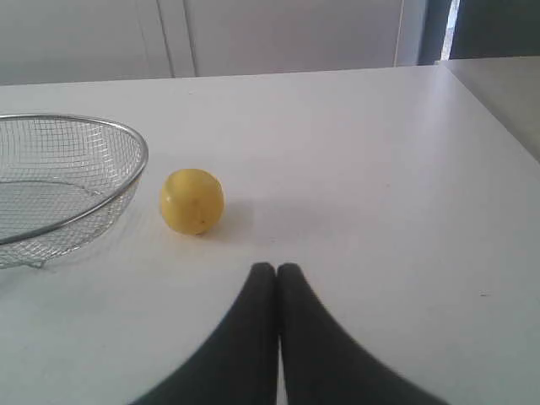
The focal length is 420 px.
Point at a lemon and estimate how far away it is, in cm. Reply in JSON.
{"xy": [192, 201], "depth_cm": 34.4}
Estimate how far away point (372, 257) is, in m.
0.349
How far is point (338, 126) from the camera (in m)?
0.542
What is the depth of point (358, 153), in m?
0.487
